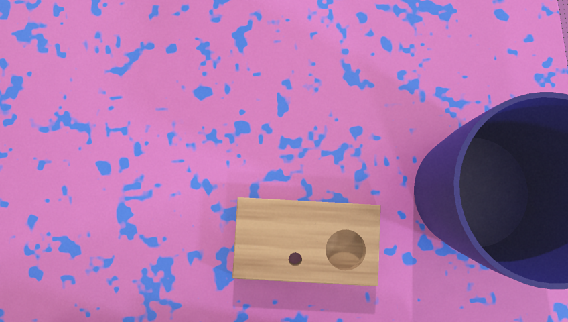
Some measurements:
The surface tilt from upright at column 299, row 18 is 90°.
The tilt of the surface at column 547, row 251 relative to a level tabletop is 84°.
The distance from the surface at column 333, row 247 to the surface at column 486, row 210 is 8 cm.
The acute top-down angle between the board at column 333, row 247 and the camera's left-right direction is 3°.
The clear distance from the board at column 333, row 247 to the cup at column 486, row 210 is 2 cm.
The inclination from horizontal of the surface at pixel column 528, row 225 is 82°.
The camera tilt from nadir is 5°.
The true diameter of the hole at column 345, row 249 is 2 cm.
